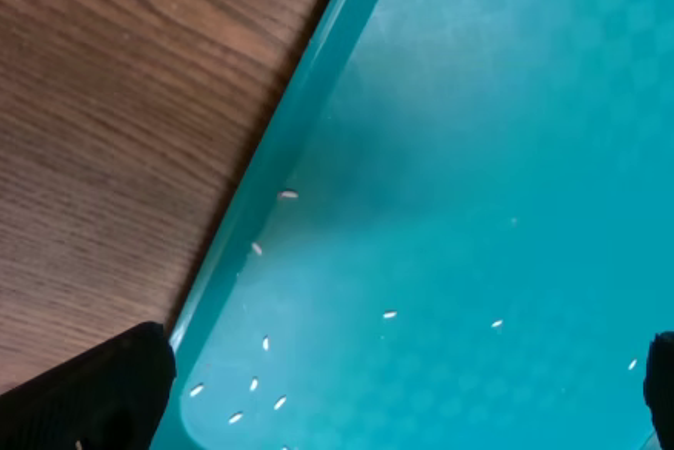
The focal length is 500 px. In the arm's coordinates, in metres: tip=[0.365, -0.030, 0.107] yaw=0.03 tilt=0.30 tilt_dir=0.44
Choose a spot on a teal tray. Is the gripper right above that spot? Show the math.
Teal tray: pixel (565, 96)
Where the gripper would land: (331, 167)
Gap right in the picture ≈ 0.100 m
Gap up in the picture ≈ 0.024 m
Picture right, in the arm's axes = (cos(yaw), sin(yaw)) = (cos(0.03), sin(0.03)) = (1.000, 0.030)
Picture up, in the arm's axes = (-sin(yaw), cos(yaw)) = (-0.030, 1.000)
Move = gap right × picture right + gap up × picture up = 0.100 × (1.000, 0.030) + 0.024 × (-0.030, 1.000) = (0.099, 0.027) m
New position = tip + move = (0.365, -0.030) + (0.099, 0.027) = (0.464, -0.003) m
Length of the move = √(0.099² + 0.027²) = 0.103 m
Lined up (within 0.02 m)? 0.103 ≥ 0.02, so no
